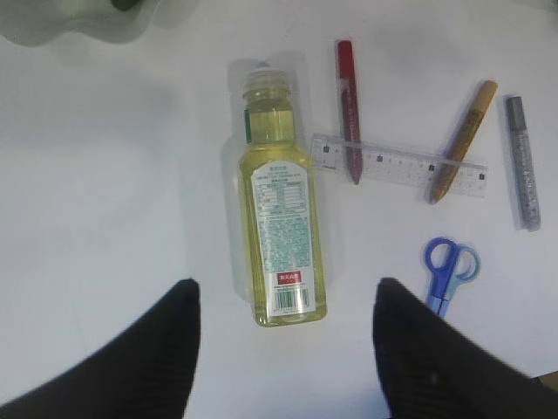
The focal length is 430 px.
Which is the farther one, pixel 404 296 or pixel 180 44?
pixel 180 44

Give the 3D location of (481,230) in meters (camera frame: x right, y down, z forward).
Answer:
(0.195, 0.034, 0.416)

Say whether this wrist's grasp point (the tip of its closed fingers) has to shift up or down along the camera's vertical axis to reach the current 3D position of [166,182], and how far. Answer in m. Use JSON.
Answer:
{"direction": "up", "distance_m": 0.043}

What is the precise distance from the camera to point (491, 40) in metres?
0.419

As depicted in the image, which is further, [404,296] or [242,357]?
[242,357]

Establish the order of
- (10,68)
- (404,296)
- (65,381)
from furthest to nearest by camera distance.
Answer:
(10,68) → (404,296) → (65,381)

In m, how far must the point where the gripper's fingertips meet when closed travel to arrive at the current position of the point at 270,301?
0.214

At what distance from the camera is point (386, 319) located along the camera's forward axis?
0.106 metres

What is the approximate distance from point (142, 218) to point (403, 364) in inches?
12.37

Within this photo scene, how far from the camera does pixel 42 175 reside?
0.363 meters

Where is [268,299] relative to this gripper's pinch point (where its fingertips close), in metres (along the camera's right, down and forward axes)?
(-0.010, 0.048, 0.208)

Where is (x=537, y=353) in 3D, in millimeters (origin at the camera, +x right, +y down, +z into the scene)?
(254, 156, 425)

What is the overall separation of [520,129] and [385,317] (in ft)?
1.243

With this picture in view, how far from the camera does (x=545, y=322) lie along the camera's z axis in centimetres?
42.6

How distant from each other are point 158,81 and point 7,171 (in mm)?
145

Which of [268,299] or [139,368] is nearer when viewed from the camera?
[139,368]

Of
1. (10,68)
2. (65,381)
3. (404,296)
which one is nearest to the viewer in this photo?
(65,381)

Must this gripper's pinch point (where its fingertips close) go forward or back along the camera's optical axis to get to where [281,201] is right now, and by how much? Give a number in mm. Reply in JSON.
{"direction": "forward", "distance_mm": 207}

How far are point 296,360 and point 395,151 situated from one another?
21.2 cm

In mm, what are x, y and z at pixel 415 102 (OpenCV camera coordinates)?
(129, -88, 408)

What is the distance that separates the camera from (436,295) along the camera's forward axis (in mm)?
403

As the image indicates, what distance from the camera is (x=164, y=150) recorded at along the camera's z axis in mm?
376

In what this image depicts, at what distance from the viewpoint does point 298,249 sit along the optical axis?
32.9cm

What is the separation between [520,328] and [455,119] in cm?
21.4

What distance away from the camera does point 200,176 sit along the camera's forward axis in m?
0.380

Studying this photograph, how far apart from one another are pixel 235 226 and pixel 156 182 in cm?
7.9

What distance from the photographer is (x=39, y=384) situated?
0.363m
